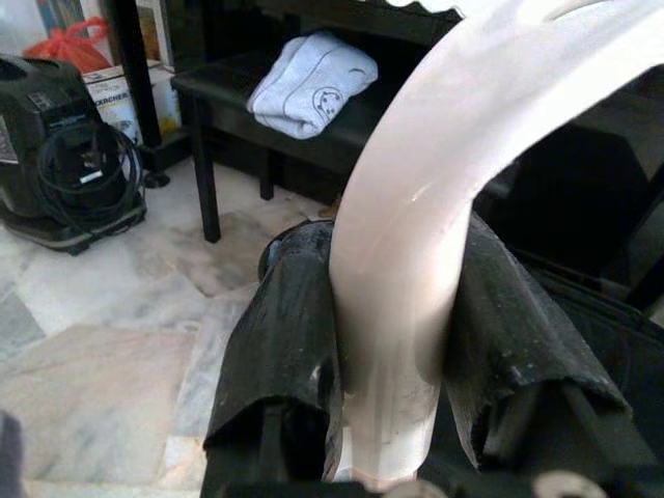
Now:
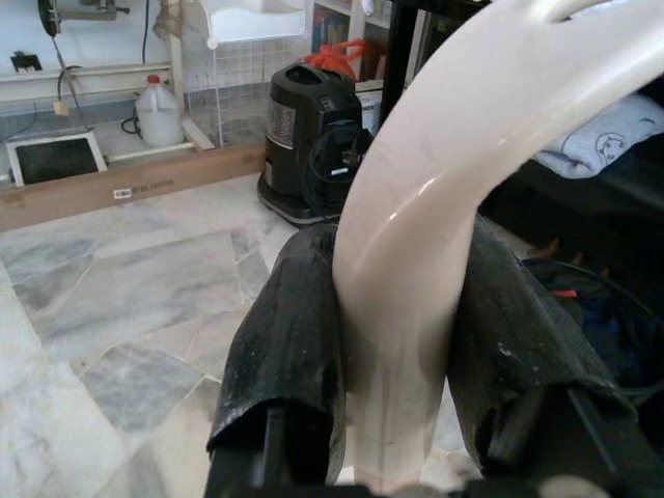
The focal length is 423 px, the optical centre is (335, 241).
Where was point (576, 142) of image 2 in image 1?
[294, 102]
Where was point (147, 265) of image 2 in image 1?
out of view
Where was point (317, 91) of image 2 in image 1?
[24, 88]
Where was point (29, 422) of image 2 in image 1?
out of view
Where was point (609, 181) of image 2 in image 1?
[336, 134]
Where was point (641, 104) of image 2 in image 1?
[349, 55]
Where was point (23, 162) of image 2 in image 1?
out of view
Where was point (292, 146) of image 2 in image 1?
[16, 160]
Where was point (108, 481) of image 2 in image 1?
out of view
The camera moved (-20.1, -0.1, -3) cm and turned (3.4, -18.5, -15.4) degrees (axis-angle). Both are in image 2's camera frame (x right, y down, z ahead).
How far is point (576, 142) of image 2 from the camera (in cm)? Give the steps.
Match in image 1: (294, 102)
Lens distortion: small
With the camera's turn undone = (294, 102) rotated by (-3.4, 18.5, 15.4) degrees = (467, 138)
Disparity in x = 467 - 576 = -109 px
Pixels from centre = 467 - 335 = 132 px
Depth = (focal length * move right - pixels from centre * move ahead) / disparity = (423 * (-20.1) - 132 * (-3)) / (-109) = (-8502.3 - (-396)) / (-109) = -8106.3 / (-109) = 74.4 cm
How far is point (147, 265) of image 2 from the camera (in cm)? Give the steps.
Match in image 1: out of view, so can't triangulate
Depth: about 112.8 cm
